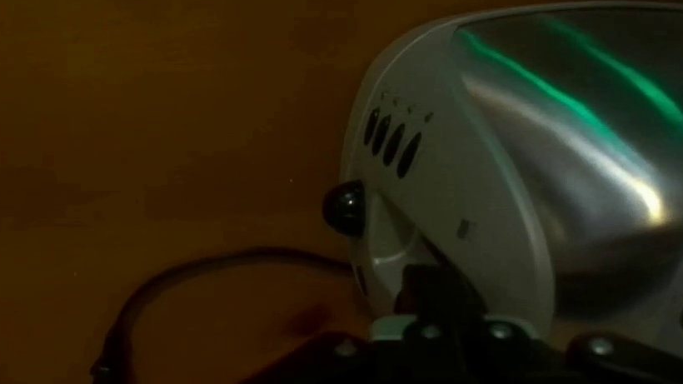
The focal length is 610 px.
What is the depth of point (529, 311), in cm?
16.0
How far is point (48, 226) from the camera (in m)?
0.313
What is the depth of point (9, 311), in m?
0.329
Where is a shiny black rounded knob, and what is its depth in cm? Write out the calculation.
Position in the image: (344, 200)
Opposite edges: (343, 182), (343, 234)
Apparent span = 234 - 182 = 52 px
True span: about 2.2 cm
Depth = focal length * true span / apparent span = 610 * 2.2 / 52 = 25.8 cm
